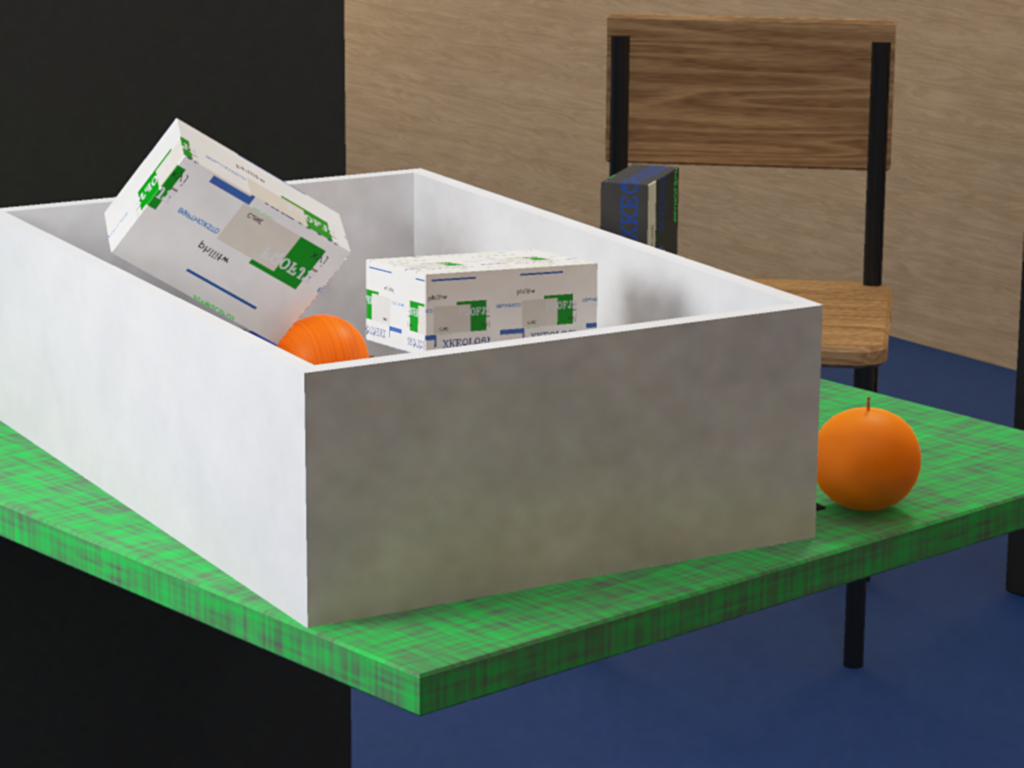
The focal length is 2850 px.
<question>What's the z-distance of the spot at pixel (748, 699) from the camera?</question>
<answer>I'd estimate 3.85 meters.</answer>
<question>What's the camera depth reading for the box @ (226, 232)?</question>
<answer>Estimated at 2.27 meters.</answer>
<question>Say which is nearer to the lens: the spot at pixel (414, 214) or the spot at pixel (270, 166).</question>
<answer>Pretty sure it's the spot at pixel (414, 214).</answer>
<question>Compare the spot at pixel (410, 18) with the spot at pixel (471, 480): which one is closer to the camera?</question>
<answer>The spot at pixel (471, 480) is nearer.</answer>
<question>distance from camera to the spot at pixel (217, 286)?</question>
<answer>I'd estimate 2.29 meters.</answer>
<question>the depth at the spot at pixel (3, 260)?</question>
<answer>That's 2.27 meters.</answer>
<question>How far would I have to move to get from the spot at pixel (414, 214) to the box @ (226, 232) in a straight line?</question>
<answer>Close to 0.26 meters.</answer>
